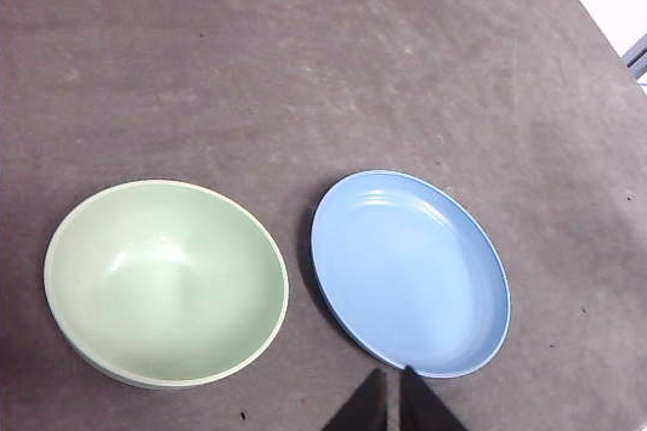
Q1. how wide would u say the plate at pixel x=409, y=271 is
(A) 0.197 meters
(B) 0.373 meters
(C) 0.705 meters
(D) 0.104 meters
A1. (A)

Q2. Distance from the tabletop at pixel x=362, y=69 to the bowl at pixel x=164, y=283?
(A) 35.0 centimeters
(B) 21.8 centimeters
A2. (A)

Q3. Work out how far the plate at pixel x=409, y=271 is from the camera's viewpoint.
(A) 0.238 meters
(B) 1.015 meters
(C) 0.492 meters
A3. (C)

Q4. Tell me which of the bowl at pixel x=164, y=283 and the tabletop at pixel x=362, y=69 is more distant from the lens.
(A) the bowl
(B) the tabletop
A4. (B)

